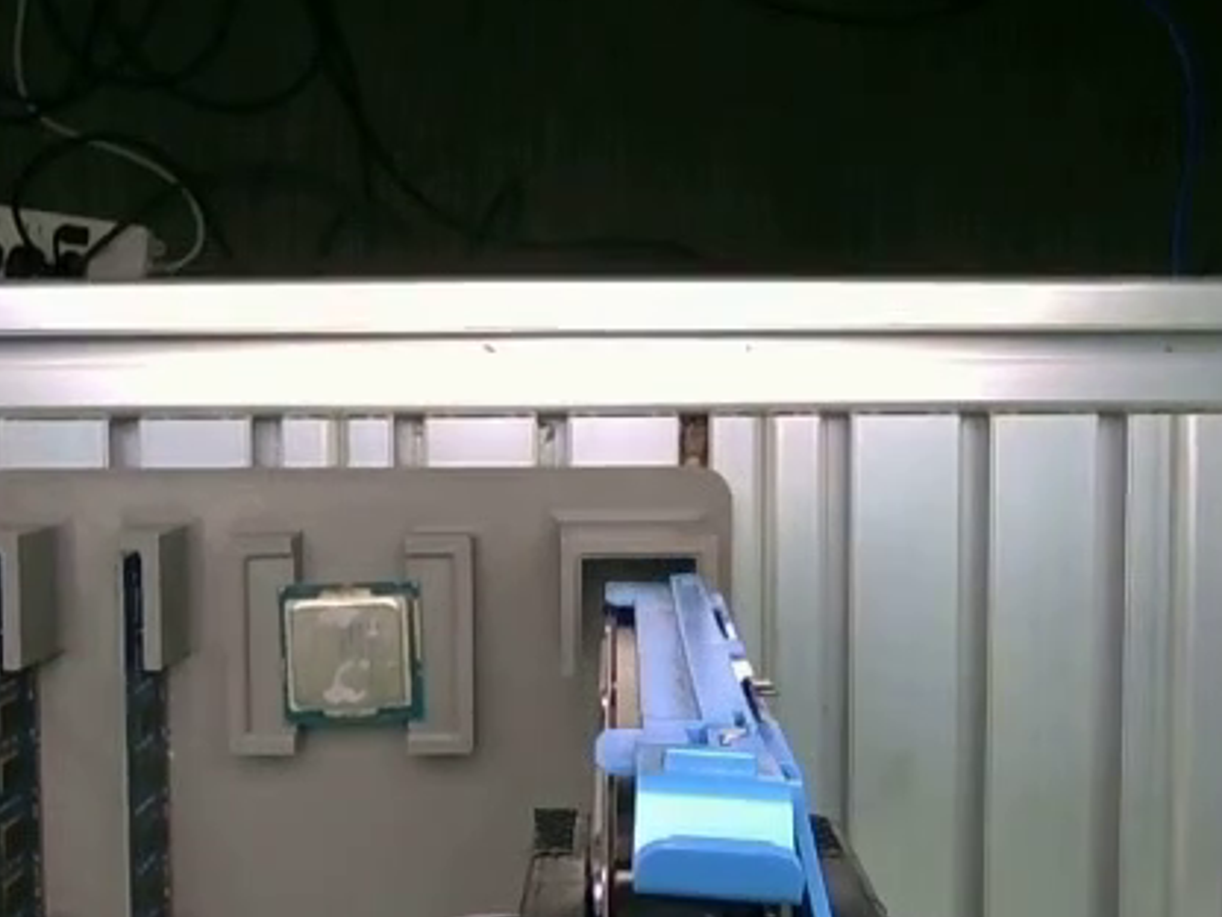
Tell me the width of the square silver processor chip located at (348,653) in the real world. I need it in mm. 36 mm
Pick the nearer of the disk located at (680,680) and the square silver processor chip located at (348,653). the disk
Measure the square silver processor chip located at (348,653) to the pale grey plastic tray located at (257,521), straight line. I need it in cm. 4.4 cm
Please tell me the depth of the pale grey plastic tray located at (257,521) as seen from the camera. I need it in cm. 31.4 cm
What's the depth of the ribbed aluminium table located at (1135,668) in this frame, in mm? 335 mm
